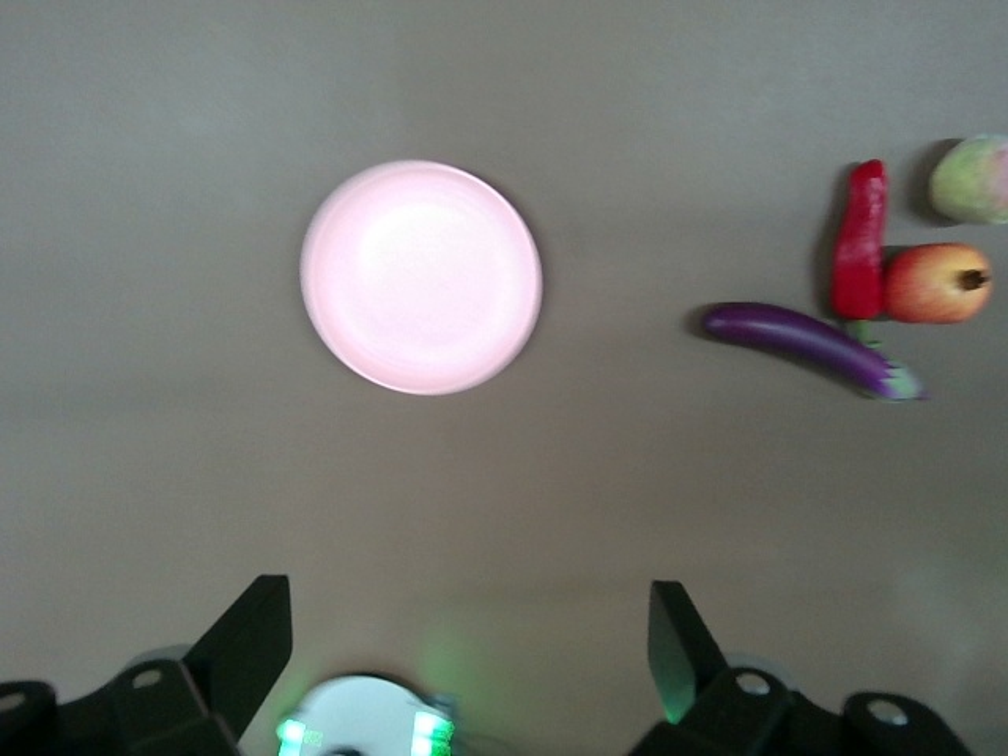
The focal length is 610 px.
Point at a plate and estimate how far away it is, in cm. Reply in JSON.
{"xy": [421, 274], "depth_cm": 53.5}
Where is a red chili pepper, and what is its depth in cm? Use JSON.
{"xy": [859, 244], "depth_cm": 52.3}
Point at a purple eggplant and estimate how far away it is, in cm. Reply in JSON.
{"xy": [750, 323], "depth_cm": 53.8}
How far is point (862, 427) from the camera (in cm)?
61.8
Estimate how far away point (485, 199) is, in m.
0.508
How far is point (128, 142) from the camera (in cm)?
49.5
